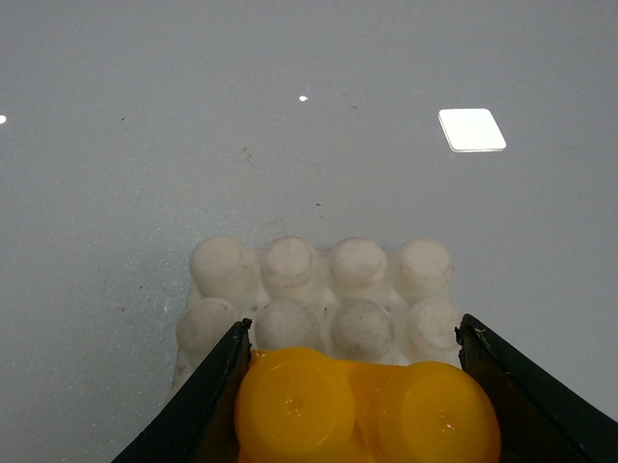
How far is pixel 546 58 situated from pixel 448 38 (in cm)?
8.4

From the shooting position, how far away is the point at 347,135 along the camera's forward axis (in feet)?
0.853

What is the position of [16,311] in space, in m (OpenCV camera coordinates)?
(-0.140, 0.036, 0.183)

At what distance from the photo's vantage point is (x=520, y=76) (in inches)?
12.20

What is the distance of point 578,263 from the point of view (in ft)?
0.680

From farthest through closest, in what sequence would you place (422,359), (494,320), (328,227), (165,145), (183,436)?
(165,145) → (328,227) → (494,320) → (422,359) → (183,436)

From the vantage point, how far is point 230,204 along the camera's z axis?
0.731ft

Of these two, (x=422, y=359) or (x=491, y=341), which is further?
(x=422, y=359)

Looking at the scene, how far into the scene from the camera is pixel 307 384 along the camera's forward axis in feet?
0.262

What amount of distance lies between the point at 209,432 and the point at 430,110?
27.0 cm

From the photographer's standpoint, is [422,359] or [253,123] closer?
[422,359]

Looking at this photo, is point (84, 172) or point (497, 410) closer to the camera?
point (497, 410)

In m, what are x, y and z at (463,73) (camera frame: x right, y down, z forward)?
(0.125, -0.131, 0.308)

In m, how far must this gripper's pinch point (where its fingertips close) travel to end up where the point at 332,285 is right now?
0.070

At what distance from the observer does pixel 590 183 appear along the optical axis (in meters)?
0.242

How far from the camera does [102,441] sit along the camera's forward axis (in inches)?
6.09

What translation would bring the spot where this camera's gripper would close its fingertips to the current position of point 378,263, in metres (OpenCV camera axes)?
(0.022, -0.009, 0.072)

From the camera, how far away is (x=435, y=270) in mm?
170

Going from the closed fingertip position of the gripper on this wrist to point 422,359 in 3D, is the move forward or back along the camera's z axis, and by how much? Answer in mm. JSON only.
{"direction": "forward", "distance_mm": 49}

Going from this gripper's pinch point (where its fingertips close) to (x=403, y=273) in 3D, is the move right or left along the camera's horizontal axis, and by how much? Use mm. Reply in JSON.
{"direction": "right", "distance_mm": 33}

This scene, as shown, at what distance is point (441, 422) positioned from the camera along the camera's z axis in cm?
7.5

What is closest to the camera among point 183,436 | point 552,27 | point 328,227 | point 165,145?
point 183,436

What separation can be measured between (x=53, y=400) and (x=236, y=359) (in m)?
0.130

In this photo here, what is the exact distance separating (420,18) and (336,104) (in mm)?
158

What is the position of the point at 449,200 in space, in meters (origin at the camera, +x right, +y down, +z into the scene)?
(0.084, -0.022, 0.230)

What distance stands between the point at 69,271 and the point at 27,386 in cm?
5.6

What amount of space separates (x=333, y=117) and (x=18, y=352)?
224 millimetres
